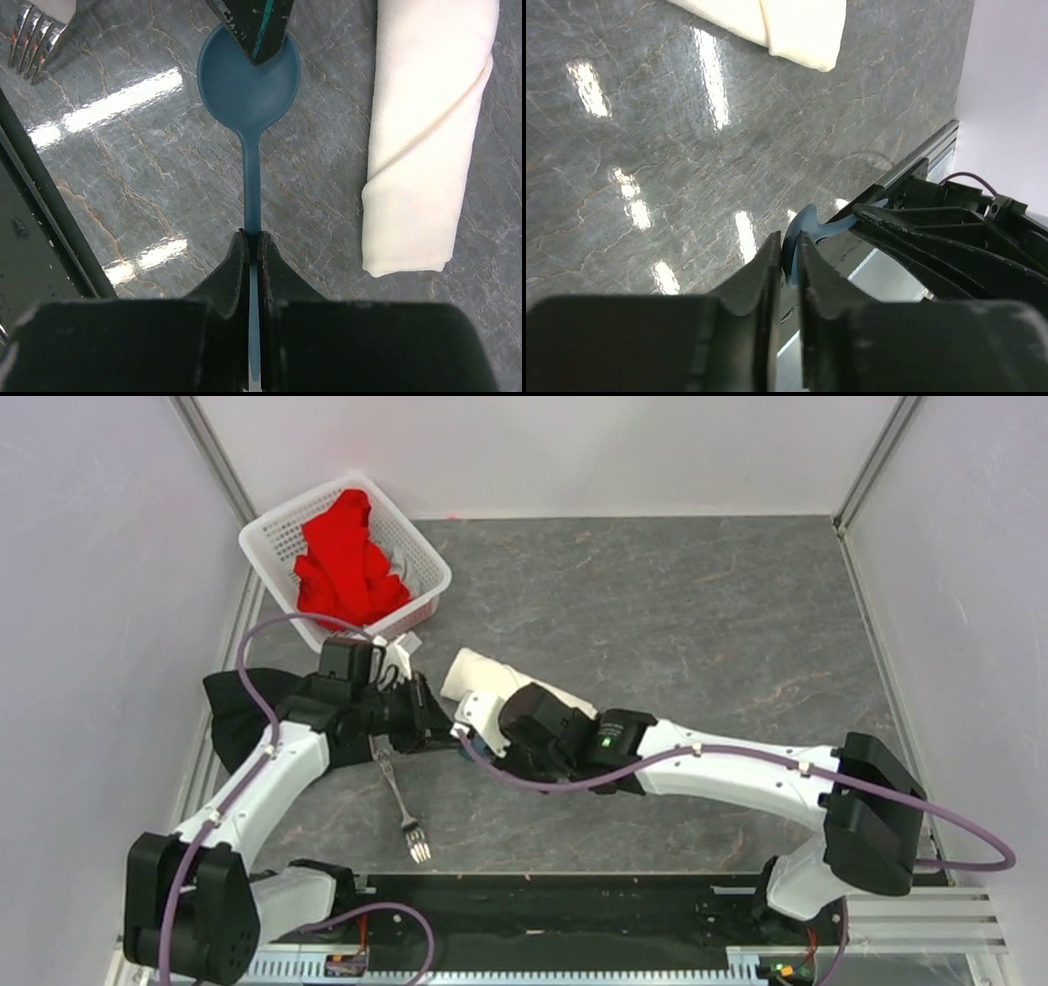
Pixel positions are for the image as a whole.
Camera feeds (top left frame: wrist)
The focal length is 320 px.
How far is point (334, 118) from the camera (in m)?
0.257
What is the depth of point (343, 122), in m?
0.259
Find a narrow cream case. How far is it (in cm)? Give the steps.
Pixel: (428, 131)
Edge pixels: (370, 132), (472, 141)
Apparent span = sqrt((472 - 370)^2 + (141 - 132)^2) = 102 px
Actual span ≈ 7.9 cm
Depth = focal length * actual span / apparent span = 320 * 7.9 / 102 = 24.8 cm
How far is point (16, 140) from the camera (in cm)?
22.8
